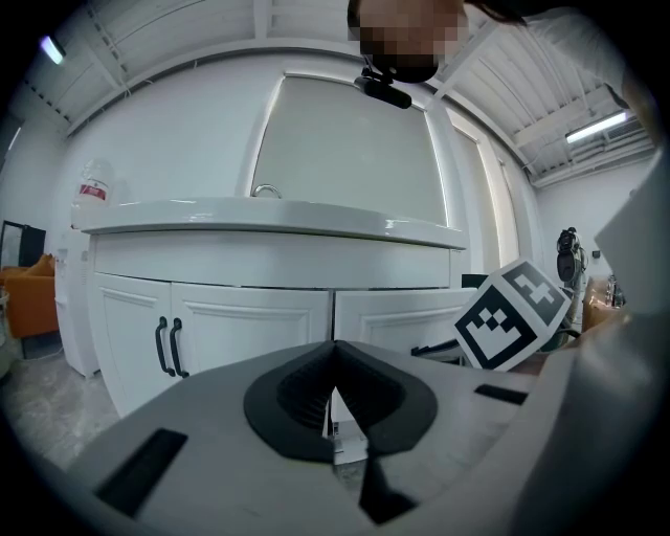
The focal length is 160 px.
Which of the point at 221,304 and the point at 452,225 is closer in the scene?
the point at 221,304

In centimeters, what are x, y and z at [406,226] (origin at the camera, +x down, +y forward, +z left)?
(-7.5, 28.9, -14.5)

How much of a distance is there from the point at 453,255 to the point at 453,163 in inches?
53.95

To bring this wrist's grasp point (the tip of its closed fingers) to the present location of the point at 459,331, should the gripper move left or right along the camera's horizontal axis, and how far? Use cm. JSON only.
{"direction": "right", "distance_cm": 10.3}

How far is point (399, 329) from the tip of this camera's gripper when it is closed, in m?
0.151

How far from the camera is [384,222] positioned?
0.276m

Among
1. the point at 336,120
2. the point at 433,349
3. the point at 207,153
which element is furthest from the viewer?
the point at 336,120

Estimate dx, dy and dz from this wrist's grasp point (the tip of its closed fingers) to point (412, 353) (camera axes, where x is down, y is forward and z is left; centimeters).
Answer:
(8.7, 10.3, -11.8)

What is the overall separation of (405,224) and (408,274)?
100mm

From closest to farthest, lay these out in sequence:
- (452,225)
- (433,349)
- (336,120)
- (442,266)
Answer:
1. (433,349)
2. (442,266)
3. (336,120)
4. (452,225)

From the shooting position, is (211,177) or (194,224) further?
(211,177)

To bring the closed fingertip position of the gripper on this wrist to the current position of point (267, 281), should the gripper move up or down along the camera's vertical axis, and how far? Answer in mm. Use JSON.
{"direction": "up", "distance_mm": 27}

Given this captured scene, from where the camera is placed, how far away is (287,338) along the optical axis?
24.4 cm

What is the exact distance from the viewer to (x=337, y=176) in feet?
3.159

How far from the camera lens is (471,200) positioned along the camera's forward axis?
40.38 inches

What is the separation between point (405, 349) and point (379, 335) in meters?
0.059

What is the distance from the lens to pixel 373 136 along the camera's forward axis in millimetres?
1044

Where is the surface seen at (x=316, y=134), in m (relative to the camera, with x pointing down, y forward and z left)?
(-0.943, 0.948, 0.117)

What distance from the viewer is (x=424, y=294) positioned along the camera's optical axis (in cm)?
22.7

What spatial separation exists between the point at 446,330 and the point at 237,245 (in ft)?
1.299

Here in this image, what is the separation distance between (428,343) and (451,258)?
0.214 metres

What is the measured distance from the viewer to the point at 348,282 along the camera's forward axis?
27.0cm

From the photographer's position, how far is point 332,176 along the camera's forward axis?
3.136ft

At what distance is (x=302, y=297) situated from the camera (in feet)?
0.827

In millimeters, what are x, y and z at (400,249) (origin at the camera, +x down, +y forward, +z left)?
(-29, 294, -132)

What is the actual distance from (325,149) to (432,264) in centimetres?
106.6

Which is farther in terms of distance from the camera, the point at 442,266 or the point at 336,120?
the point at 336,120
